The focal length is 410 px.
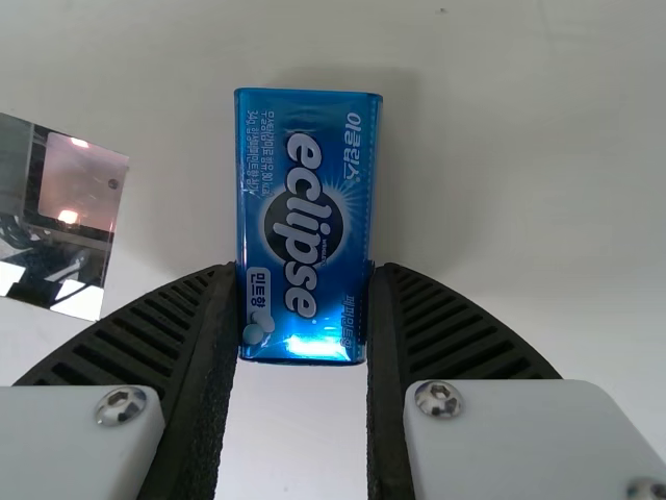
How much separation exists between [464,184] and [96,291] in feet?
0.427

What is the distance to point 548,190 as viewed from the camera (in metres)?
0.136

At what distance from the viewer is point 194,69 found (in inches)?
4.89

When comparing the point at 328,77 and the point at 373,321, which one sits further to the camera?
the point at 328,77

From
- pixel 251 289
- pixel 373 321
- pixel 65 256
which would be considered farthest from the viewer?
pixel 65 256

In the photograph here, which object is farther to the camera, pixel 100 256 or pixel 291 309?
pixel 100 256

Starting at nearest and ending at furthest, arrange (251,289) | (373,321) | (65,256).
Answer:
(373,321) < (251,289) < (65,256)

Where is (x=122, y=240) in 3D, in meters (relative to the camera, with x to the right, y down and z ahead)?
(-0.071, -0.003, 0.136)

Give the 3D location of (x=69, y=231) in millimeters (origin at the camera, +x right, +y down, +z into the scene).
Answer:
(-88, -6, 135)

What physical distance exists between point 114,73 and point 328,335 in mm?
103

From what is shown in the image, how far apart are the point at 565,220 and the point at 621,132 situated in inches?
1.29

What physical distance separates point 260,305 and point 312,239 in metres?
0.025

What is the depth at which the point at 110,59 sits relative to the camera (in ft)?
0.404

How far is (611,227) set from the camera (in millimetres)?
140

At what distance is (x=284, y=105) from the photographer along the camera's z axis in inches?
4.13

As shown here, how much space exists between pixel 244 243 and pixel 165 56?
63mm

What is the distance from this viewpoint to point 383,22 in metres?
0.123

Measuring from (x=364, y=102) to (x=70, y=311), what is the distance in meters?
0.122

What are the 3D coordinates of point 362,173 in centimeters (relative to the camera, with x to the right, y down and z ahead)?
(0.8, -2.0, 10.9)

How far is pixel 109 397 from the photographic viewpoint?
0.202ft

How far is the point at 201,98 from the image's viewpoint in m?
0.126

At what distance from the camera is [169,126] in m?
0.128

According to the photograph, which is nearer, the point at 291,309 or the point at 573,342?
the point at 291,309
